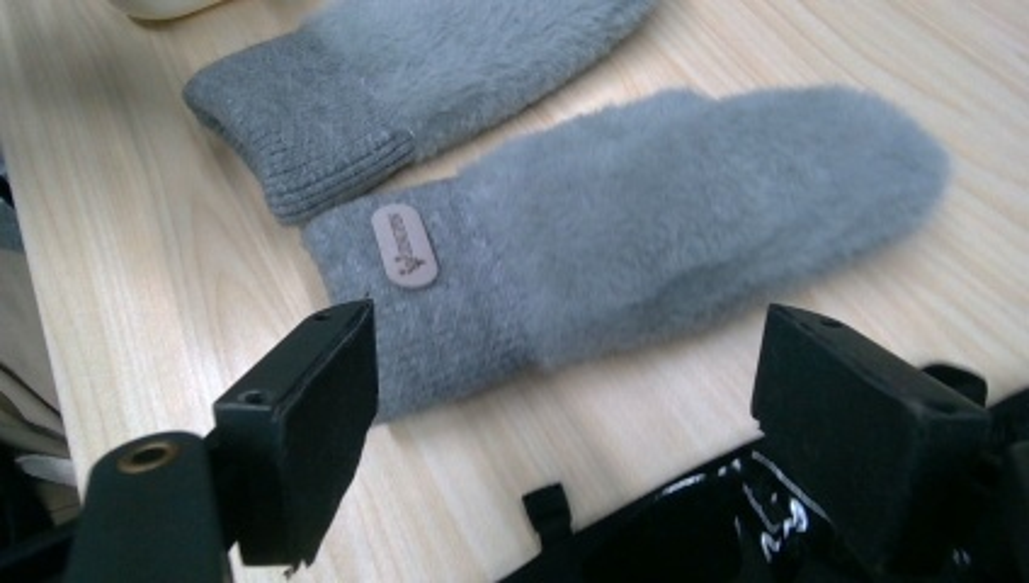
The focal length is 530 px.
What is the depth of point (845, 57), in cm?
24.4
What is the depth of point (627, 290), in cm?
16.5
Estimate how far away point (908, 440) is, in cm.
6.0
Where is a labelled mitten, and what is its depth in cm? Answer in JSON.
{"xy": [644, 214], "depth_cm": 17.5}
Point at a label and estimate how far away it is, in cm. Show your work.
Location: (406, 248)
Edges: (382, 253), (428, 238)
Span in pixels = sqrt((428 - 382)^2 + (253 - 238)^2) = 48 px
True span ≈ 1.6 cm
Depth = focal length * true span / span in pixels = 530 * 1.6 / 48 = 17.7 cm
